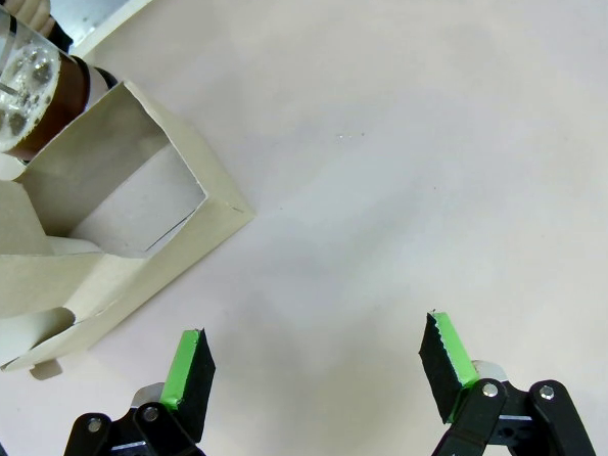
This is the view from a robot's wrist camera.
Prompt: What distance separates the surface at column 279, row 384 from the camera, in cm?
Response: That's 23.3 cm.

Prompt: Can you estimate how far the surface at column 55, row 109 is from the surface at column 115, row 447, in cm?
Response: Best guess: 18.2 cm.

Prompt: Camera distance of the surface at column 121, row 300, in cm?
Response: About 20.5 cm from the camera.

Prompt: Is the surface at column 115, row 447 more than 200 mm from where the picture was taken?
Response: no

